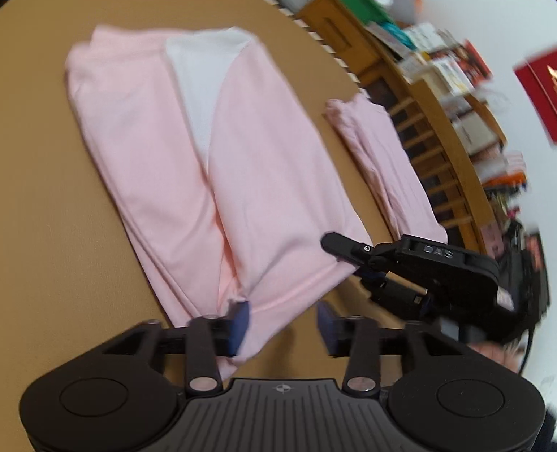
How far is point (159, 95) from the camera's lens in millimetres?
179

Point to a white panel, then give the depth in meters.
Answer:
(198,87), 0.204 meters

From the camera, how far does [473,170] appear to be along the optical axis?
0.622 meters

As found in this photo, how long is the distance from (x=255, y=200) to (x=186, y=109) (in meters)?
0.092

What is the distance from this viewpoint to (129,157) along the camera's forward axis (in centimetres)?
14.9

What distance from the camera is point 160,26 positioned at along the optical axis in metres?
0.209

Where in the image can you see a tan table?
(35, 170)

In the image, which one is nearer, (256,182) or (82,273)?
(82,273)

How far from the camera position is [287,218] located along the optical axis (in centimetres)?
19.0

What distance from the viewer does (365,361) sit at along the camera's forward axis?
68 mm

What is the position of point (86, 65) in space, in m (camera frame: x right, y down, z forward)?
(-0.149, -0.128, 0.142)

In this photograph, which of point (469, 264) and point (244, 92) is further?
point (244, 92)

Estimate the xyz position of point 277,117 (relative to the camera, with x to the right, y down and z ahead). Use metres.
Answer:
(-0.001, -0.106, 0.249)

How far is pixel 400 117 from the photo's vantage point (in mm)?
725

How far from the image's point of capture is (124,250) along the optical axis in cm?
13.2

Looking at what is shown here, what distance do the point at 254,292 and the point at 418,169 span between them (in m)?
0.760

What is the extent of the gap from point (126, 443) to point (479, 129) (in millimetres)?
994

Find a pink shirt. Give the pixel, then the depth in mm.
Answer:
(245, 170), 189 mm

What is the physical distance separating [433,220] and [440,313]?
0.276 metres
